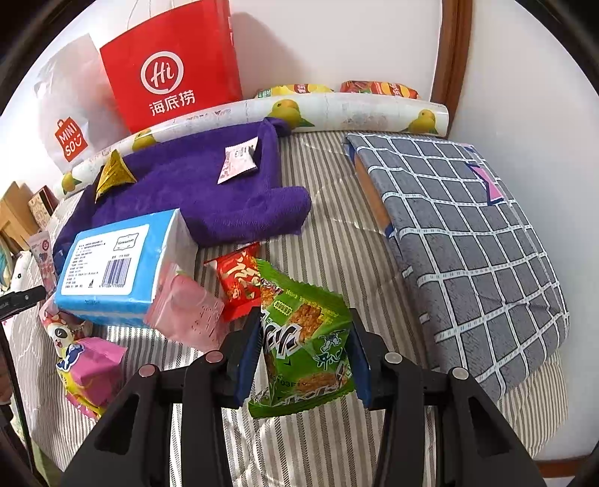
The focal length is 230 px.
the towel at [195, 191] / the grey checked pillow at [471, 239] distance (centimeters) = 32.3
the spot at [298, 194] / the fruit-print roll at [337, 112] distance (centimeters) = 21.7
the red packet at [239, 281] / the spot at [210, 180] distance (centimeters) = 17.5
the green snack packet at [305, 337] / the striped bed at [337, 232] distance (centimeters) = 14.6
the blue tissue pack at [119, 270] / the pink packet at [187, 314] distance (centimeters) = 6.8
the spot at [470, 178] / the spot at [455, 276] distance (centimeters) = 17.7
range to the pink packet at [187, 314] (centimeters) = 13.8
